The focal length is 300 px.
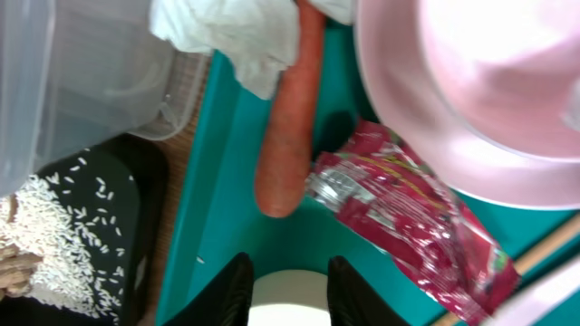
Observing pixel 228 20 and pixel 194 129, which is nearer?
pixel 228 20

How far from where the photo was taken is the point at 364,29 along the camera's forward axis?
0.134m

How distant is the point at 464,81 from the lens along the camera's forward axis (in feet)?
0.494

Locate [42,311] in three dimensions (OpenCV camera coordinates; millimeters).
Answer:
(-206, 122, 242)

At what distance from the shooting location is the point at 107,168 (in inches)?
7.91

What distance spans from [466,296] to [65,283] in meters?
0.291

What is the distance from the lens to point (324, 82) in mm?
164

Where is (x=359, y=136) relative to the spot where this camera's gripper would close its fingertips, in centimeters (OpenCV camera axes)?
(3.2, -4.6, 3.9)

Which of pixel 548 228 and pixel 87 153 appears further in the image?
pixel 87 153

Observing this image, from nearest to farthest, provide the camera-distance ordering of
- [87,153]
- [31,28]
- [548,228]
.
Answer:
[31,28]
[548,228]
[87,153]

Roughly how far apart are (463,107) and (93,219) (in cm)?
25.3

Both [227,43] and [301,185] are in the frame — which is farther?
[301,185]

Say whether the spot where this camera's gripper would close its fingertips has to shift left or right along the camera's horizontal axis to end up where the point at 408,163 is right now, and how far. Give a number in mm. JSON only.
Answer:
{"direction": "right", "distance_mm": 55}

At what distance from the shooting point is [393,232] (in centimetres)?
16.0

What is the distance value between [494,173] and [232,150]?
0.148 meters

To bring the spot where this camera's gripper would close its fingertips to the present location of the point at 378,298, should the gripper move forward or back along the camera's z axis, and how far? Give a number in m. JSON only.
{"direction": "back", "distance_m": 0.030}

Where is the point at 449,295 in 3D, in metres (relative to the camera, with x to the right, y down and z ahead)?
(0.091, 0.076, 0.167)

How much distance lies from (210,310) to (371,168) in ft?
0.348

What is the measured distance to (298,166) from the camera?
0.156 m

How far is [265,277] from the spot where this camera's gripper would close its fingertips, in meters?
0.111

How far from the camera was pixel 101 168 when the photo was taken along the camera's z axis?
20.2cm

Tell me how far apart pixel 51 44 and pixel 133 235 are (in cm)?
12.0

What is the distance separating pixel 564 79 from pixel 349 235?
0.444ft

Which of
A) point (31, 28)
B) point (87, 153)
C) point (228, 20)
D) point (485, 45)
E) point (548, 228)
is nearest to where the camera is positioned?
point (31, 28)

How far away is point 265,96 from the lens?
14.2cm

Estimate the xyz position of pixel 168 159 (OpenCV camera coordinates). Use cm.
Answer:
(-8.1, -0.3, 19.5)

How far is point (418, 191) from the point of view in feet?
0.481
